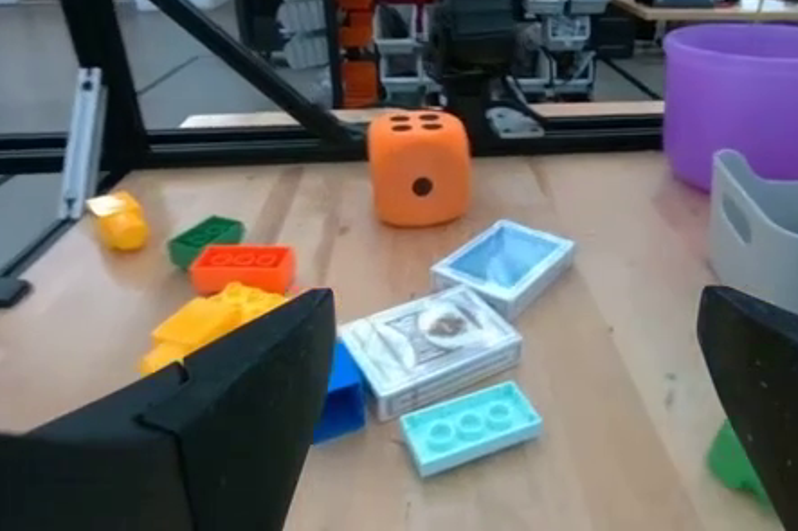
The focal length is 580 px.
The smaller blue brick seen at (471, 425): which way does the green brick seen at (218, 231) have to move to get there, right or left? right
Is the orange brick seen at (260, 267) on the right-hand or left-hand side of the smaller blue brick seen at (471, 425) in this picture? left
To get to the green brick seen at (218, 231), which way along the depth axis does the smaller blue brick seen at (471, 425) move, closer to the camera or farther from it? farther
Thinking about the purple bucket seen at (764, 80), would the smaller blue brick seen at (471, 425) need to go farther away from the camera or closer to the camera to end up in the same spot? farther
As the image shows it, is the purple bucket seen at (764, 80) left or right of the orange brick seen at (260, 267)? right
